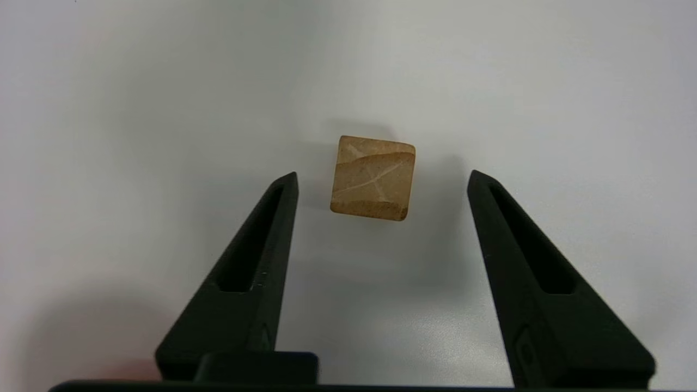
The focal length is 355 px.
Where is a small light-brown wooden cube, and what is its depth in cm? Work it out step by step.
Location: (373, 179)
Endpoints: (334, 173), (412, 183)
Apparent size = √((412 - 334)² + (183 - 173)²) = 79 px
Actual size ≈ 2.4 cm
Depth = focal length × actual size / apparent size = 355 × 2.4 / 79 = 10.8 cm
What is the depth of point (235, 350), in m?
0.07
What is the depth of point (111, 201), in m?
0.15
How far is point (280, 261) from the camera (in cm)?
9.6
